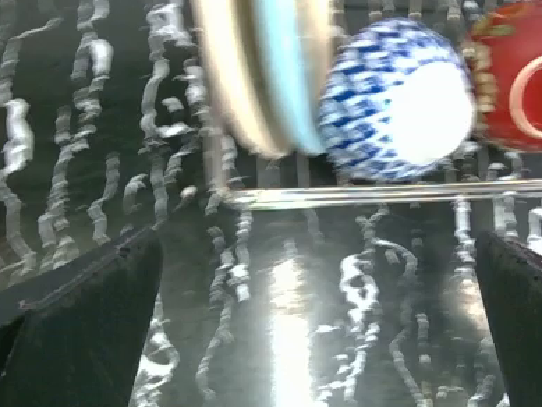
Turn this picture through a half turn: is the blue-white patterned bowl seen at (396, 106) then on the right or left of it?
Answer: Left
Moving the blue-white patterned bowl seen at (396, 106) the greatest distance sideways to touch a side border, which border, left or right, would it touch?
Answer: Left
